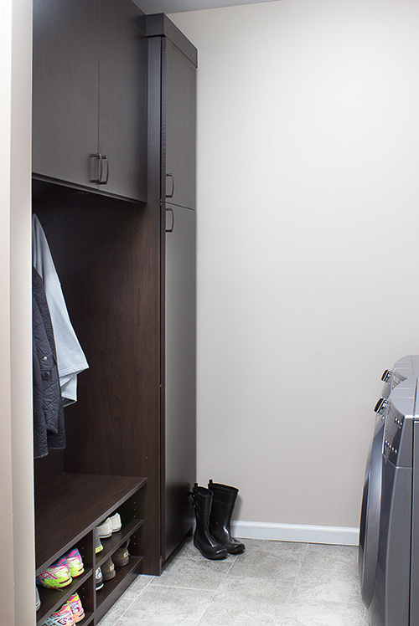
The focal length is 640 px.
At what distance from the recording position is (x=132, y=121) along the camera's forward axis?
2.49 m

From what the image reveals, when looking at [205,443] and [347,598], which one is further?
[205,443]

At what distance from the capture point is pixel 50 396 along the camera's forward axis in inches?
78.1

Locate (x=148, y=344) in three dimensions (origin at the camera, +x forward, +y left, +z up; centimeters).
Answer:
(266, 25, -13)

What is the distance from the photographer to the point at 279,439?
3057 millimetres

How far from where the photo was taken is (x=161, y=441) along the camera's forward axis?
2674mm

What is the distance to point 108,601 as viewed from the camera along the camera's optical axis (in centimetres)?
234

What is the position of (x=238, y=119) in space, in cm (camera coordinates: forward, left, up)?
(304, -14, 92)

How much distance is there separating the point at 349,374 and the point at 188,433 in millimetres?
796

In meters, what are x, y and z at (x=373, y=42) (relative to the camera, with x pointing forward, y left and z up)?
(2.88, -0.74, 1.22)

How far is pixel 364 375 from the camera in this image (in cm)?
296

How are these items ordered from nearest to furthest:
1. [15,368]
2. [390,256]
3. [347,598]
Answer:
[15,368] → [347,598] → [390,256]

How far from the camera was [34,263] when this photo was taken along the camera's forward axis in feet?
7.04

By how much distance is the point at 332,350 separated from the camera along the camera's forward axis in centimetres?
299

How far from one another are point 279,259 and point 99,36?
130 centimetres

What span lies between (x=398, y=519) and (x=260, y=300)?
196 centimetres

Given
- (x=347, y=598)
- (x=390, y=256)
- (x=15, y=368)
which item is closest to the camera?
(x=15, y=368)

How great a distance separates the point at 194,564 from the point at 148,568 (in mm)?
209

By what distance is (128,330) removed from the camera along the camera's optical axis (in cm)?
268

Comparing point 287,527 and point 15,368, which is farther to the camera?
point 287,527

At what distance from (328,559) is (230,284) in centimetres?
132

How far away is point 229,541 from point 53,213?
164 cm

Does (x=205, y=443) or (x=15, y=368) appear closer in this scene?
(x=15, y=368)
